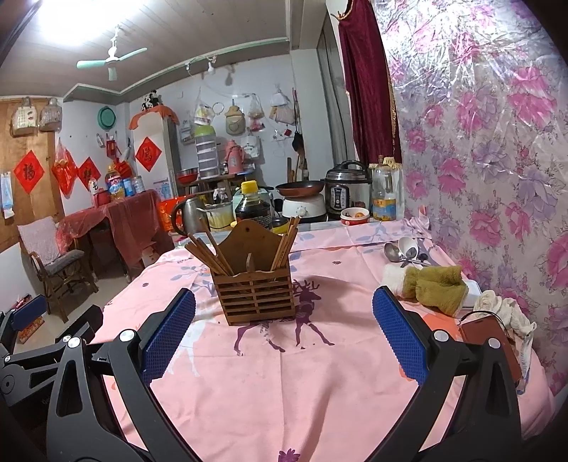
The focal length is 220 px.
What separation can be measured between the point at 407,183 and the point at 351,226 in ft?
0.924

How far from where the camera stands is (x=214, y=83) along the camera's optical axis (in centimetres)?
224.3

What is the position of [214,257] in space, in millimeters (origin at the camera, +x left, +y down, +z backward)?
(123, 53, -372)

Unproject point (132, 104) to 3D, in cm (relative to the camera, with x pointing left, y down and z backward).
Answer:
(227.1, -184.0, -228.6)

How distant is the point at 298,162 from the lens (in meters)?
2.491

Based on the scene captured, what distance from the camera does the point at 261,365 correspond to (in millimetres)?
302

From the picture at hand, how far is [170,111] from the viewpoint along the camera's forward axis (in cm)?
221.8

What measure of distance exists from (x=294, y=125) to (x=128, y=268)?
2377 millimetres

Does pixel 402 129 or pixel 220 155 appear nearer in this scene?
pixel 402 129

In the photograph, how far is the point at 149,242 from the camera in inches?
75.01

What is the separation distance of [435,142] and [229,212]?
97.7 centimetres

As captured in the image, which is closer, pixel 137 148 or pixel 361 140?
pixel 361 140

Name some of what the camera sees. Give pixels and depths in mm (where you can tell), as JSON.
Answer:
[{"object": "wooden slatted utensil holder", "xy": [254, 284], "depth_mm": 388}, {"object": "white rag", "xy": [504, 309]}, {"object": "bowl", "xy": [355, 215], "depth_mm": 876}, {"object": "pink deer-print tablecloth", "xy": [284, 384], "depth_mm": 260}, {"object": "soy sauce bottle", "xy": [254, 208], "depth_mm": 429}, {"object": "brown phone case", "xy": [482, 329]}]

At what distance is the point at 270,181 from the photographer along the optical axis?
2.634 metres

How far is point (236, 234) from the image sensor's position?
421 mm

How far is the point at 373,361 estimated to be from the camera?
0.271 m

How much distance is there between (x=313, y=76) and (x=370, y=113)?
1.552 m

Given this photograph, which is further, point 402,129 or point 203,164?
point 203,164
